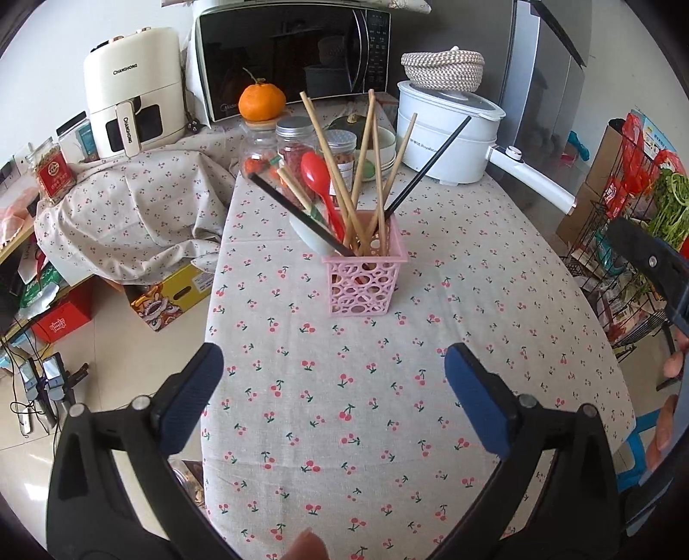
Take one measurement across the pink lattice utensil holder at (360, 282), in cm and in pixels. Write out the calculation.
Physical size ≈ 7.3 cm
Edges: (327, 273), (403, 263)
Apparent size = sqrt((403 - 327)^2 + (273 - 263)^2) = 77 px
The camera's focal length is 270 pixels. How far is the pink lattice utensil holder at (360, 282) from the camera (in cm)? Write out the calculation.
Depth = focal length * physical size / apparent size = 270 * 7.3 / 77 = 25.6 cm
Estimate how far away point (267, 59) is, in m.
0.396
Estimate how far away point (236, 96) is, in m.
0.424
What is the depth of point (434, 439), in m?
0.210
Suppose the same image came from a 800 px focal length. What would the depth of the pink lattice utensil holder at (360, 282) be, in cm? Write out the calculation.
Depth = focal length * physical size / apparent size = 800 * 7.3 / 77 = 75.8 cm
